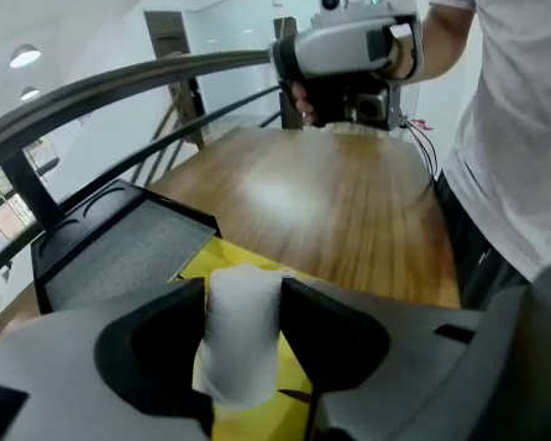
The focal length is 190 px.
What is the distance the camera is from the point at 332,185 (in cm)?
34.0

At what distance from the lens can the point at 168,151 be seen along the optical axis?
2.037 m

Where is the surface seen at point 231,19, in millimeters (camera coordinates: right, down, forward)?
(-676, -3905, 2307)

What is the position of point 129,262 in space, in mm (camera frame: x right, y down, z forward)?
(-152, 51, 161)

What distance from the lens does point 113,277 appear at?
5.76 inches

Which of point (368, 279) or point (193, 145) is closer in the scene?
point (368, 279)

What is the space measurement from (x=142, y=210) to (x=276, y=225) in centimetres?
19.5

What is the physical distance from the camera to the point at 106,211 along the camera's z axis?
200mm

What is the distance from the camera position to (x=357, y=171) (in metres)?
0.369

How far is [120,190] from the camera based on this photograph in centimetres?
23.5

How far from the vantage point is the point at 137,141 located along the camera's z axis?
203.8 centimetres

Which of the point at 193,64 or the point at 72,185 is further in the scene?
the point at 72,185

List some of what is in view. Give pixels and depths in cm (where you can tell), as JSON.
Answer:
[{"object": "black lidded case", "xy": [111, 247], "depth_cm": 17.2}, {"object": "dark railing", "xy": [94, 94], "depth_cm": 22.1}, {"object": "open yellow box", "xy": [260, 439]}]

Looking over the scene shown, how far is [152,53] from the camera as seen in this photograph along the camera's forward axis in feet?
6.603

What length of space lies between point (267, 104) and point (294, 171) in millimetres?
3500

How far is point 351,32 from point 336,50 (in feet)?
0.051

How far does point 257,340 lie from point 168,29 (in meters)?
4.728

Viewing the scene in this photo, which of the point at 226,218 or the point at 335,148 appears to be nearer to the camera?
the point at 226,218
